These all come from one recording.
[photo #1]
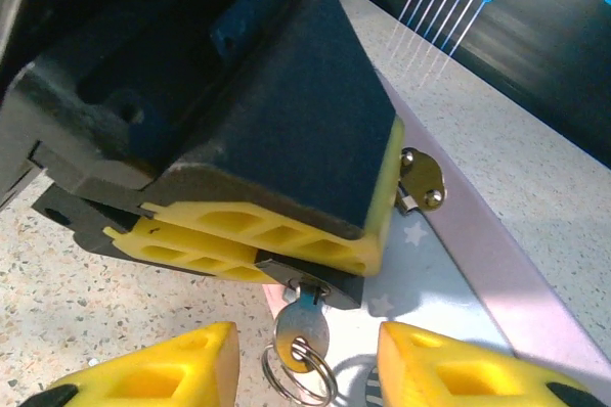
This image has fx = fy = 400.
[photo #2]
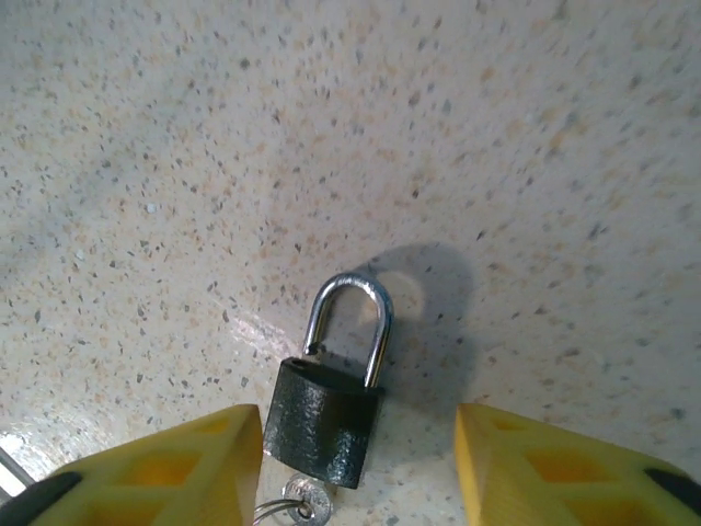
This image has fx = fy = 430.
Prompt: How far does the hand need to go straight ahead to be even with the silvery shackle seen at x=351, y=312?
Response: ~42 mm.

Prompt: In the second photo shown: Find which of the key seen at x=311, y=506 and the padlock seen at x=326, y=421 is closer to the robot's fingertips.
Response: The padlock.

